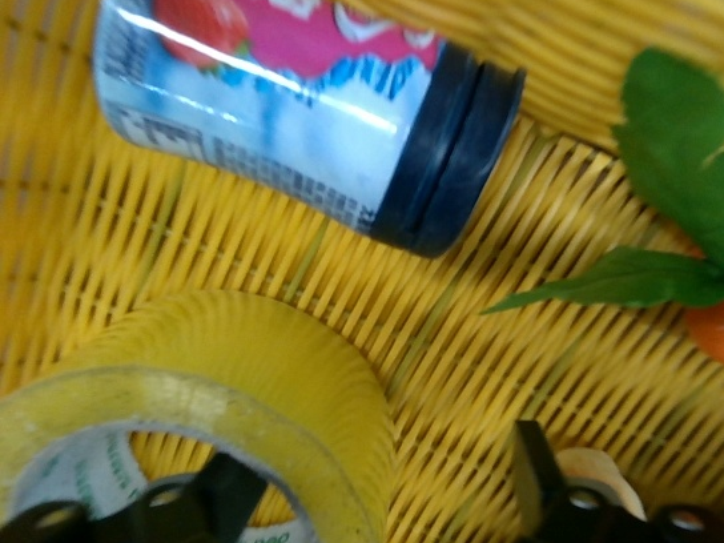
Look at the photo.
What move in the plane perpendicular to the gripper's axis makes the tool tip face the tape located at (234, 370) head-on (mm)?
37 to the left, then 35 up
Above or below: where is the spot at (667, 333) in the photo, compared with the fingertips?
above
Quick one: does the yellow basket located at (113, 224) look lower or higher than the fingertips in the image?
higher
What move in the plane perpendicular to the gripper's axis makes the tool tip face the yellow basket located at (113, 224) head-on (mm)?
85 to the left, then 69 up
